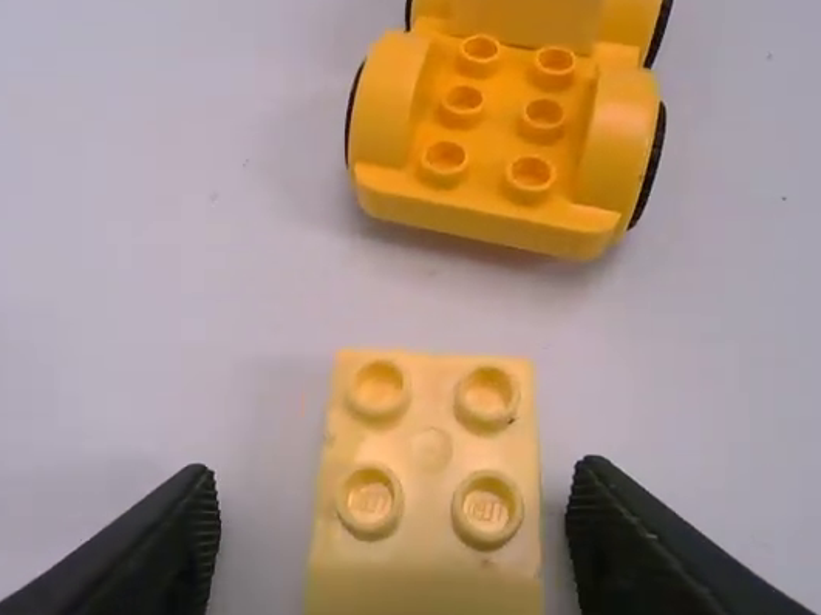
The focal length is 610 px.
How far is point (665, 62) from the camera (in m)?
0.160
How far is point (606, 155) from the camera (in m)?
0.105
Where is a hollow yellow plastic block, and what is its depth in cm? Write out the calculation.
Position in the image: (425, 550)
Edges: (317, 495), (540, 495)
Size in the image = 540 - 317 = 223 px
Real size ≈ 3.1 cm
Depth = focal length * real size / size in the image = 610 * 3.1 / 223 = 8.5 cm
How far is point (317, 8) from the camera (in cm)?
17.8
